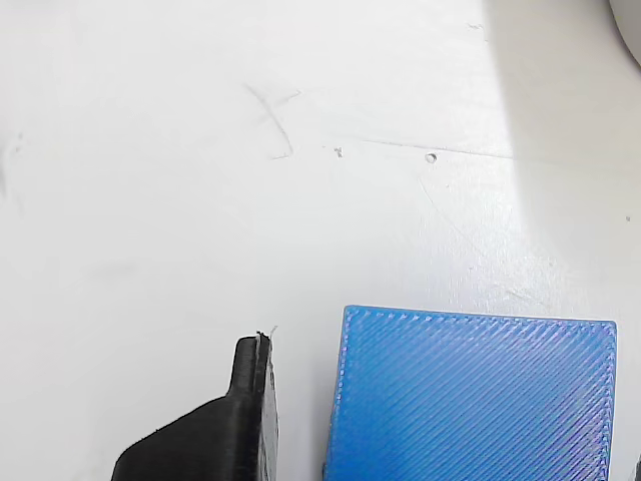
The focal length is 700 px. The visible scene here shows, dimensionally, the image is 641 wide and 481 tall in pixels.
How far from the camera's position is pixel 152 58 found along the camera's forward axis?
18.4 centimetres

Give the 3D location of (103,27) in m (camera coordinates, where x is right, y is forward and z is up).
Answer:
(-0.072, 0.191, 0.066)

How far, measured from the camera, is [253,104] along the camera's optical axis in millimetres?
175

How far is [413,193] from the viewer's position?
0.164 meters

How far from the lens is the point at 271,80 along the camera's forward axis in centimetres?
17.8

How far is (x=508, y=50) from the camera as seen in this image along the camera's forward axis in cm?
17.8

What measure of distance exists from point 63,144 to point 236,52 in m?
0.055

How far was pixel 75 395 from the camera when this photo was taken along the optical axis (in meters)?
0.152

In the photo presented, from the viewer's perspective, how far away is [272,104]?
0.175m

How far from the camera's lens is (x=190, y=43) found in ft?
0.607

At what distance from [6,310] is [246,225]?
69 mm

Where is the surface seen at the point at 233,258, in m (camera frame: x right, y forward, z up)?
(-0.025, 0.161, -0.003)

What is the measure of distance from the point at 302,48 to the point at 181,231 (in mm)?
60

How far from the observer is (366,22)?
18.3 centimetres

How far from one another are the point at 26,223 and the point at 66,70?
5.0 cm

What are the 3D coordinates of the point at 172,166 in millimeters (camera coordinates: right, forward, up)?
(-42, 170, 19)

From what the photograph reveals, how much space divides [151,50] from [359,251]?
0.086m
